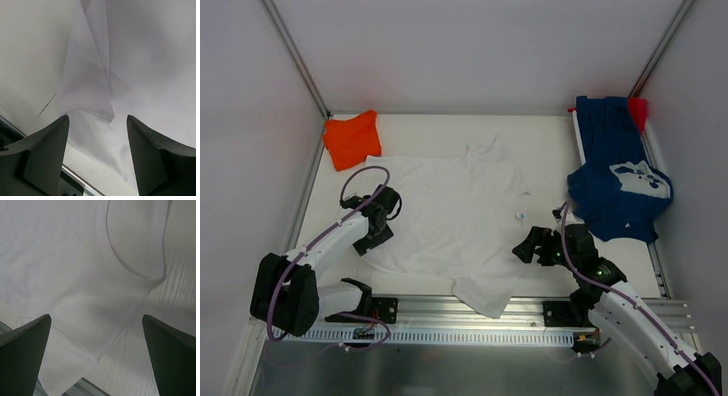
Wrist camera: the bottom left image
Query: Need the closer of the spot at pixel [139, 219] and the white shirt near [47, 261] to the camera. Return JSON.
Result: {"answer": "spot at pixel [139, 219]"}
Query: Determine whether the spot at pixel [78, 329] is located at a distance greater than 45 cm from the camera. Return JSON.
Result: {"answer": false}
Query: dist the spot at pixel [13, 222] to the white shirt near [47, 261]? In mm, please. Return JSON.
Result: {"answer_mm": 129}
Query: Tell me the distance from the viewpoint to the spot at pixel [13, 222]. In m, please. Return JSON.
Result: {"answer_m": 0.308}
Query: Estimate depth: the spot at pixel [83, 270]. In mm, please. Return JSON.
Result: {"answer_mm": 222}
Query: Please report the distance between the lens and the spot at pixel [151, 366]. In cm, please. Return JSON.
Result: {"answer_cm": 17.8}
